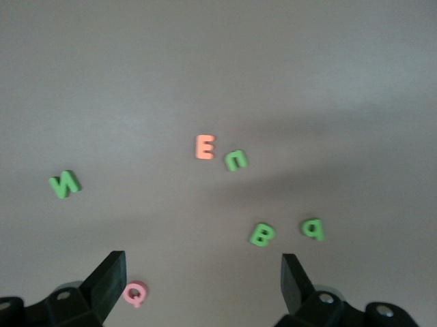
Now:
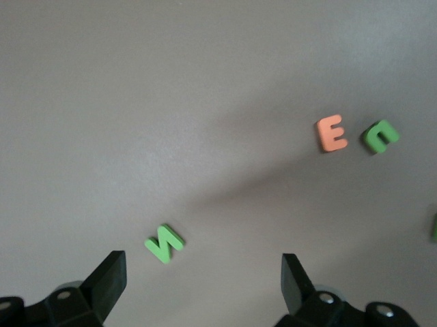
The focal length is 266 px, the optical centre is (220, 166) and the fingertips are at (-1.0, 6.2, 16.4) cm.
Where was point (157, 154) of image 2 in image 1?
[79, 118]
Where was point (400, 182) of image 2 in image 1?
[239, 196]
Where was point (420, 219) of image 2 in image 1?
[246, 224]
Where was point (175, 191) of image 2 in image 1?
[85, 149]
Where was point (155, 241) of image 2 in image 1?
[57, 180]
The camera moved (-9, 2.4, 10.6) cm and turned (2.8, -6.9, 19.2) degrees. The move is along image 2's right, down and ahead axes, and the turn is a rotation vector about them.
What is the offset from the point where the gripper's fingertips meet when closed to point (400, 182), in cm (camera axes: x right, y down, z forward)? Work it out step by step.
In image 1: (239, 196)
Lens distortion: small
With the camera's turn undone = (239, 196) rotated by (-2.8, 6.9, -19.2) degrees = (283, 196)
Disparity in x = 283 − 400 = -117 px
Pixels from centre = 283 − 220 = 63 px
Depth = (focal length × move right − pixels from centre × move ahead) ÷ disparity = (266 × (-9) − 63 × 10.6) ÷ (-117) = (-2394 − 667.8) ÷ (-117) = -3061.8 ÷ (-117) = 26.2 cm
Right of the camera ≈ 18.0 cm
Down from the camera ≈ 1.7 cm
From the fingertips = (right, down, depth) − fingertips = (18.0, 1.7, 26.2) − (-1.0, 6.2, 16.4) = (19.0, -4.5, 9.8) cm
Between the fingers? no
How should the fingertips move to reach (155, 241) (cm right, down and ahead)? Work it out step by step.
In image 1: (57, 180)
Lens distortion: small
With the camera's turn undone = (57, 180) rotated by (-2.8, 6.9, -19.2) degrees = (111, 237)
Disparity in x = 111 − 155 = -44 px
Pixels from centre = 111 − 220 = -109 px
Depth = (focal length × move right − pixels from centre × move ahead) ÷ disparity = (266 × (-9) − (-109) × 10.6) ÷ (-44) = (-2394 − (-1155.4)) ÷ (-44) = -1238.6 ÷ (-44) = 28.1 cm
Right of the camera = (x − centre x) × depth ÷ focal length = (155 − 220) × 28.1 ÷ 266 = -6.9 cm
Down from the camera = (y − centre y) × depth ÷ focal length = (241 − 166) × 28.1 ÷ 266 = 7.9 cm
From the fingertips = (right, down, depth) − fingertips = (-6.9, 7.9, 28.1) − (-1.0, 6.2, 16.4) = (-5.9, 1.7, 11.7) cm
Between the fingers? no
